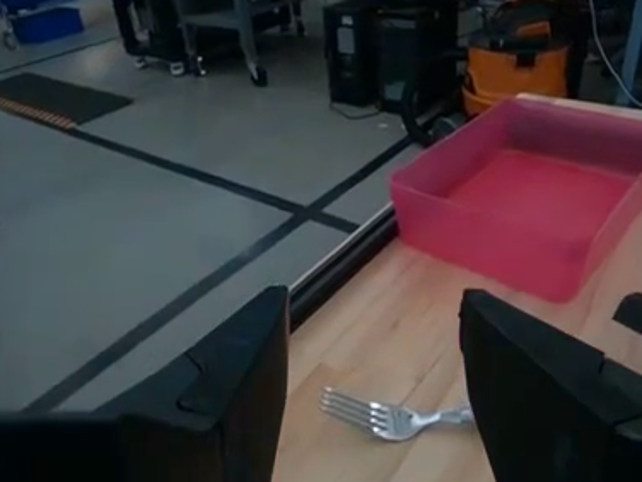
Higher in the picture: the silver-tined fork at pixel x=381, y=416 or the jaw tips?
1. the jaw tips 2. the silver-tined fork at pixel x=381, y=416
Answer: 1.
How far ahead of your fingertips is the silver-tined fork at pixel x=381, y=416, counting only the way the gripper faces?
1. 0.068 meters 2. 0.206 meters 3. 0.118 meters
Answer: 2.
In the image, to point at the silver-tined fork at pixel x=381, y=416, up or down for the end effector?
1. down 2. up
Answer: 1.
